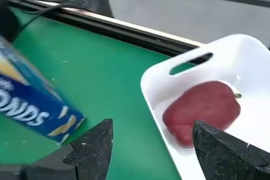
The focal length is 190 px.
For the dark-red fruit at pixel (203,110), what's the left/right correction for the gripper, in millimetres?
63 mm right
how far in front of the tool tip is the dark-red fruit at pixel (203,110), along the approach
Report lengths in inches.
3.9 in
